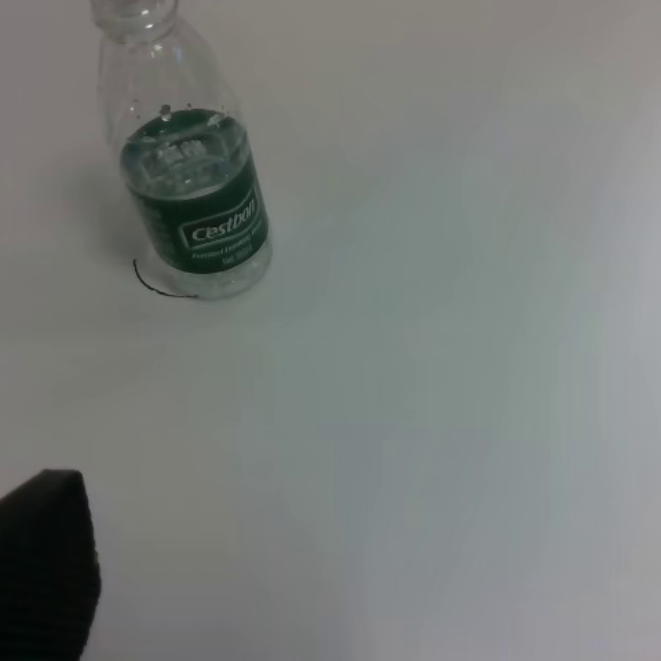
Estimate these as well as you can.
How far does the bottle at 192,193 sit to either side of the jaws?

left by 9.8 centimeters

In gripper-forward terms, how far away is the bottle at 192,193 from the tips?

approximately 27.2 centimeters

